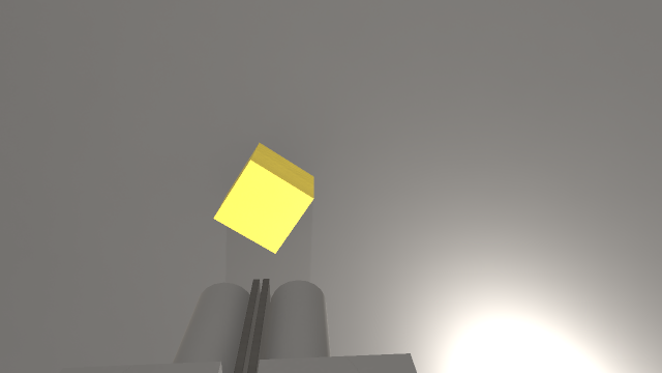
Q1. What left/right and up/down correction puts the spot at x=49, y=9 dead ahead of the jaws in inches?
A1. 3.4 inches to the left, then 2.7 inches up.

Q2. Want to know: the block or the spot at x=459, y=320, nearer the gripper tips?
A2. The block.

Q3. In this image, is the spot at x=509, y=137 less than 7 inches from the tips of the fingers? Yes or no?
A3. Yes.

Q4. For this image, determine the depth of the spot at x=49, y=9. I need it in inches.
A4. 6.7 inches.

